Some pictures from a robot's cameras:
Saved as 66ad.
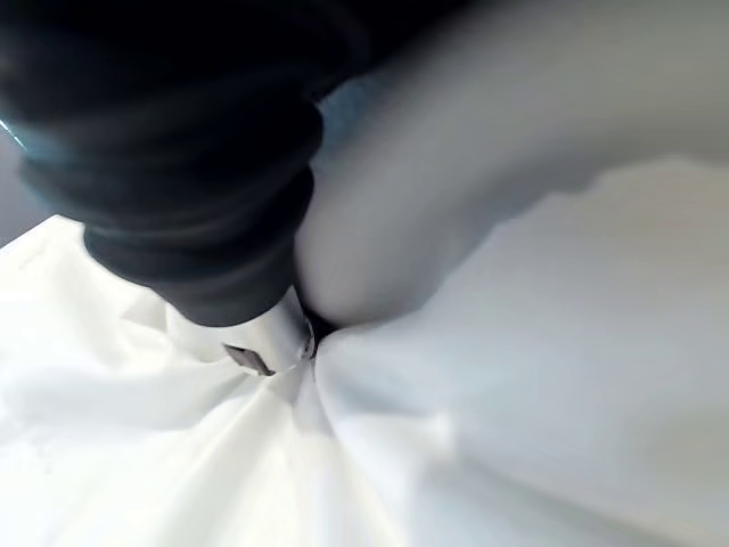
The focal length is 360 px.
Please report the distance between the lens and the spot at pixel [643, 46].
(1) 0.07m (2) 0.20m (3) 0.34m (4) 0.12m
4
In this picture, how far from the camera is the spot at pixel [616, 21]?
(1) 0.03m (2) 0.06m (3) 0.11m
3
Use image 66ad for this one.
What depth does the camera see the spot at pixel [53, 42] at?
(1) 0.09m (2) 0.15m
1
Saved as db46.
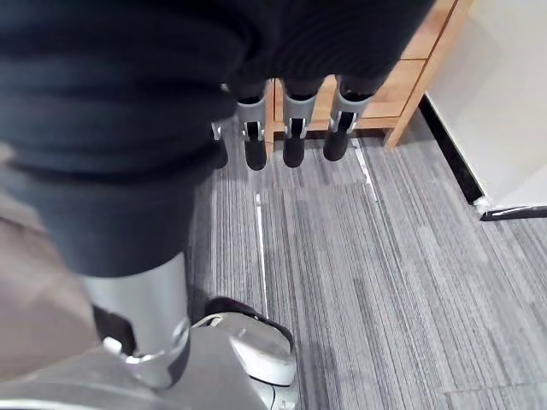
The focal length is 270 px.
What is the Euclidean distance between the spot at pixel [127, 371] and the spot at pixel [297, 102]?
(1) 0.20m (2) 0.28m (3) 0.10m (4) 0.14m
4
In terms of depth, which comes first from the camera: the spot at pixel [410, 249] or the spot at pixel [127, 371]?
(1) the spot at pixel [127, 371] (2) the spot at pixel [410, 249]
1
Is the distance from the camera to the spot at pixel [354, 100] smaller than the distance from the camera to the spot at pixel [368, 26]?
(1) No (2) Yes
1
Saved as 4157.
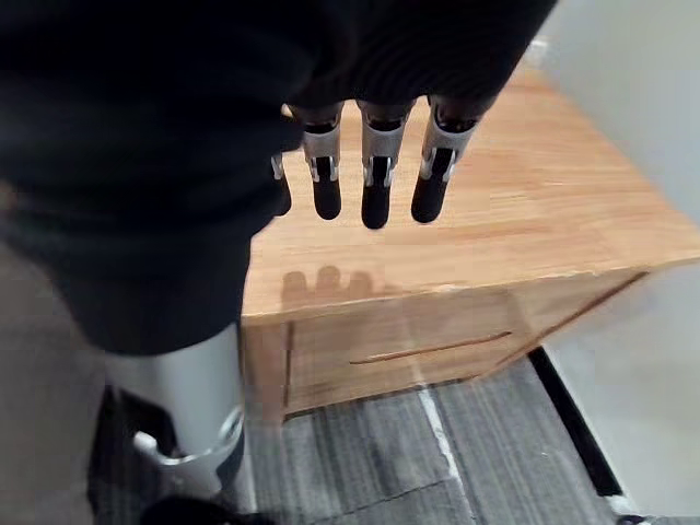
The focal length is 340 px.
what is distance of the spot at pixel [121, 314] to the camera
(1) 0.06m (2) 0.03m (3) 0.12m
1
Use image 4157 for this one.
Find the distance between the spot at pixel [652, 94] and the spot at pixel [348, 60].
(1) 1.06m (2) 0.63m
2
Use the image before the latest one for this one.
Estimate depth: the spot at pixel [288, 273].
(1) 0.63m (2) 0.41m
1
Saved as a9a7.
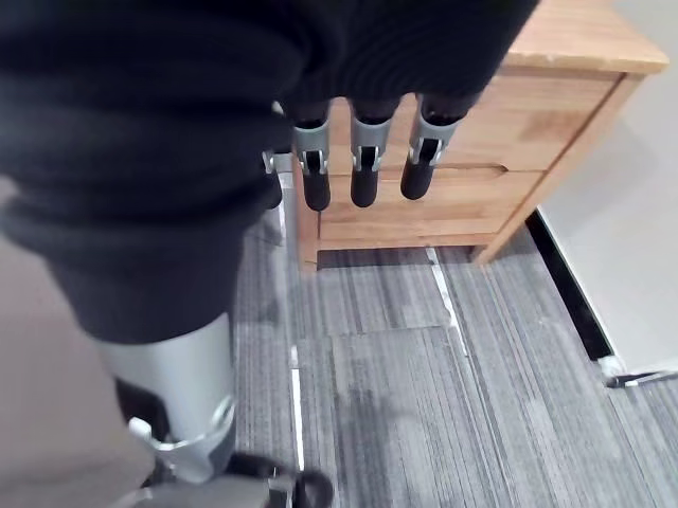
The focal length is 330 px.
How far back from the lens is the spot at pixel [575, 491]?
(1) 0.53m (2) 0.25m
1
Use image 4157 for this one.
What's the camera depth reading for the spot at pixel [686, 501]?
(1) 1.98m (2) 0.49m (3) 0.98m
2
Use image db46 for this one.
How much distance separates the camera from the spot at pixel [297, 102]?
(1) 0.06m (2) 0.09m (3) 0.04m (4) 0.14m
4
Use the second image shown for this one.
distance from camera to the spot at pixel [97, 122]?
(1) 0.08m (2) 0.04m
2
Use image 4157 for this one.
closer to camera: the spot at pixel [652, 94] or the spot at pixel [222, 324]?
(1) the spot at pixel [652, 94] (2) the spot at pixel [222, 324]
2
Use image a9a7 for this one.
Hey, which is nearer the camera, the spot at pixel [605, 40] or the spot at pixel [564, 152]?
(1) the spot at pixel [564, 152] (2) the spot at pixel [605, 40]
2
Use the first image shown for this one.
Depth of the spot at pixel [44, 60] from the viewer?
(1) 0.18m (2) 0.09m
2
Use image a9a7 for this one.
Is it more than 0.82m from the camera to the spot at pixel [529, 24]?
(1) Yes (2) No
2
